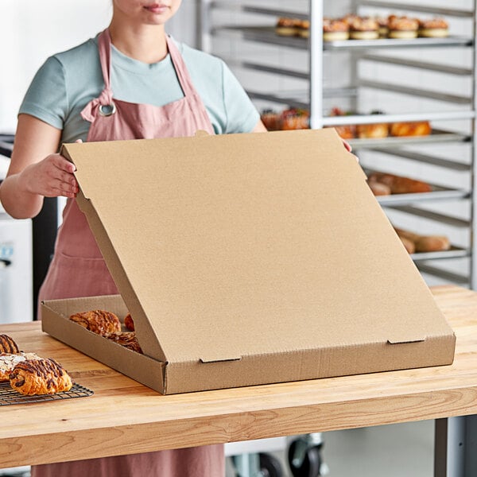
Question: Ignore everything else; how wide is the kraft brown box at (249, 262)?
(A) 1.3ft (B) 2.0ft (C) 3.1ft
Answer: B

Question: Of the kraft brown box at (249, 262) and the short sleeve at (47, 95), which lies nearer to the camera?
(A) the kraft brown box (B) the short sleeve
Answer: A

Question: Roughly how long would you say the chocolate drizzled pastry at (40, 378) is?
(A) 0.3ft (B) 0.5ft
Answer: A

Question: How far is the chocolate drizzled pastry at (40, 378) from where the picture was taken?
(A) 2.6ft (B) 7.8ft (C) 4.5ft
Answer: B

